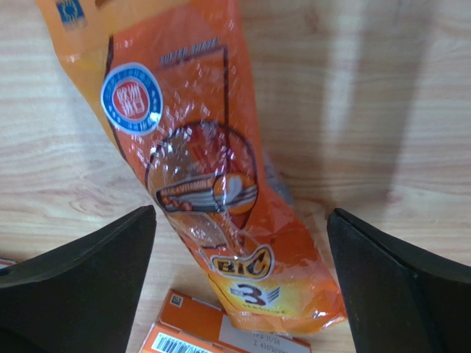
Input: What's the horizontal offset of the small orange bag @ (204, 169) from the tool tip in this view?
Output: left: 0.013 metres
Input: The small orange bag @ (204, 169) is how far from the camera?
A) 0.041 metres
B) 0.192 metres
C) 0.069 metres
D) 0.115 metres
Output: D)
